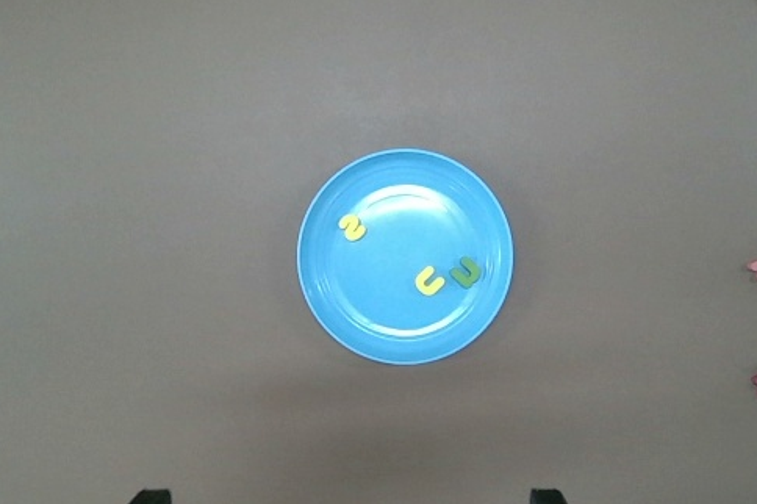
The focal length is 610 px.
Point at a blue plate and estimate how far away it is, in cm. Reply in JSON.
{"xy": [405, 249], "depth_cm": 57.2}
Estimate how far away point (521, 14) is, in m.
0.562
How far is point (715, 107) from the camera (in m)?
0.567
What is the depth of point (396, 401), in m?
0.590
